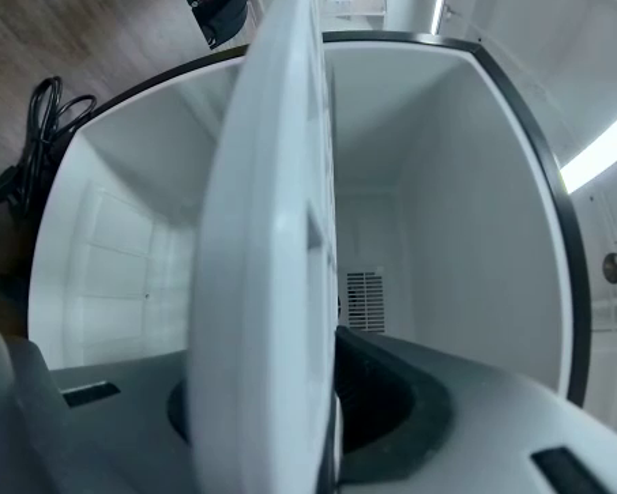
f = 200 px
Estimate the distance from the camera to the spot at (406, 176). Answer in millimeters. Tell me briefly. Its depth is about 238 mm.
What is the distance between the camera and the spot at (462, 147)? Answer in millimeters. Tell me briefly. Estimated at 130 mm.
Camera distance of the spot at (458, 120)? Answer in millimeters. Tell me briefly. Close to 125 mm.
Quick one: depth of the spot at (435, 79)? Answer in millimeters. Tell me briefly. It's 114 mm away.
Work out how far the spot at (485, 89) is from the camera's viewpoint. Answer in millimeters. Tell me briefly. 89 mm, roughly.
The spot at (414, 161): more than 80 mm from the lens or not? Yes
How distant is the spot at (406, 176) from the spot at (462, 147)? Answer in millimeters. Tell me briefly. It's about 109 mm.
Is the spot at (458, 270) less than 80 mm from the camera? No
